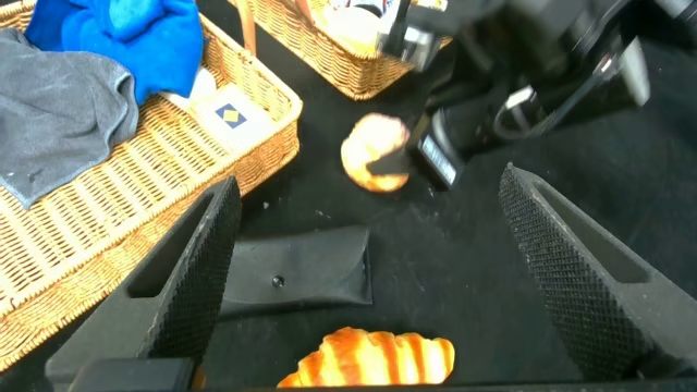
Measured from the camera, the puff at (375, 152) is 334 mm away.
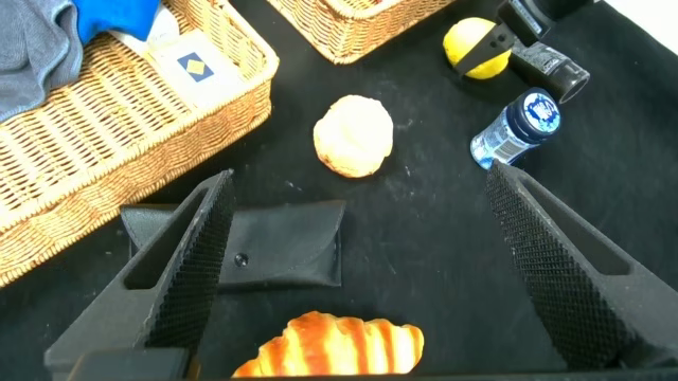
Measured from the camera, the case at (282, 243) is 265 mm away.
